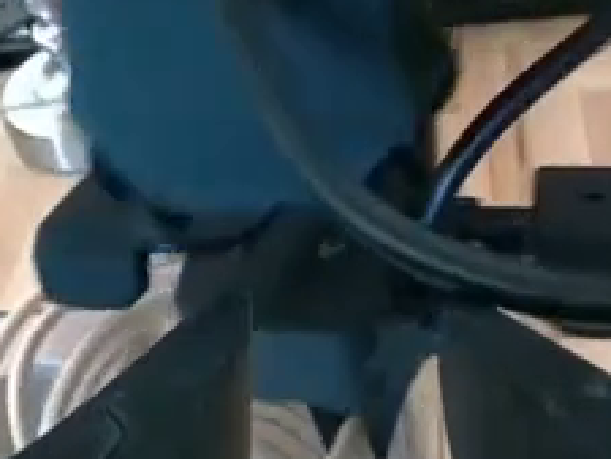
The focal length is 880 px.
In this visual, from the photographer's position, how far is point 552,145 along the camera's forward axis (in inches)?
21.35

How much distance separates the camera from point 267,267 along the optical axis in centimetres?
19.7

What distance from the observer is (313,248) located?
199 millimetres

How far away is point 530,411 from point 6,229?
54.4 centimetres

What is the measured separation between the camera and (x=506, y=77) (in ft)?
1.924

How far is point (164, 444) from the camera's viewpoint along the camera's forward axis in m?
0.068

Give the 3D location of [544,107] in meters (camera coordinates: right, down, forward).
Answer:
(0.152, -0.079, 0.567)

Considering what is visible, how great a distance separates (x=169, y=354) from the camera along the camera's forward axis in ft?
0.284

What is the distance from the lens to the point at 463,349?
3.76 inches

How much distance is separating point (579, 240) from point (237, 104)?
11.5cm

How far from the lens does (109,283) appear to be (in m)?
0.253

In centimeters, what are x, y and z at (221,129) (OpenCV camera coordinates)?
(-1.5, -1.8, 15.2)

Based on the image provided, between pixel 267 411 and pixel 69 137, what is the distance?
33.4 cm

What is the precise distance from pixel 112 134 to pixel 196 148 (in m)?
0.015

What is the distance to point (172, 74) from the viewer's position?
0.146 meters

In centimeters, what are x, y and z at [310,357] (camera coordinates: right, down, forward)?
(0.1, 2.7, 18.7)
